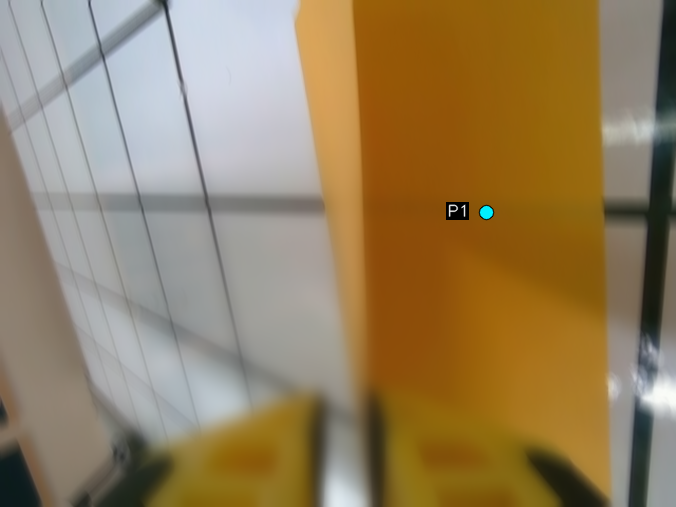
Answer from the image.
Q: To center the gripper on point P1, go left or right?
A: right
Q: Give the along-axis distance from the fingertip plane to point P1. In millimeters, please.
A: 40
